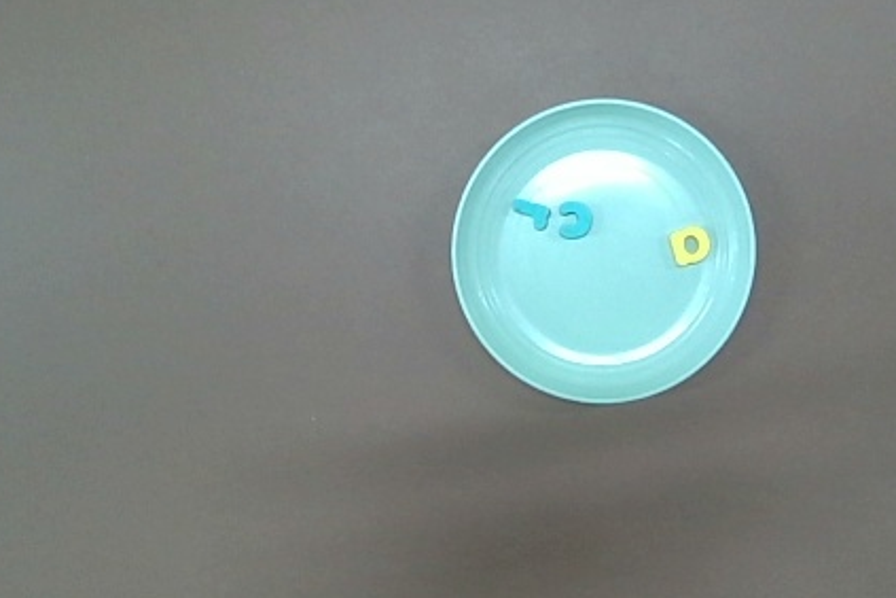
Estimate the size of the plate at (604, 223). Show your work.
True size ≈ 19.7 cm
Edge pixels: (452, 251), (755, 251)
Size in the image = 755 − 452 = 303 px
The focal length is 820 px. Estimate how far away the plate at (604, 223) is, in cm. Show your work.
Depth = focal length × true size ÷ size in the image = 820 × 19.7 ÷ 303 = 53.3 cm
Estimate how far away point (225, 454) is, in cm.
57.5
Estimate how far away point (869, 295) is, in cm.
56.3
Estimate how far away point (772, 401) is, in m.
0.57
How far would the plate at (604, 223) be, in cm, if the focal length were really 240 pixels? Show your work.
Depth = focal length × true size ÷ size in the image = 240 × 19.7 ÷ 303 = 15.6 cm
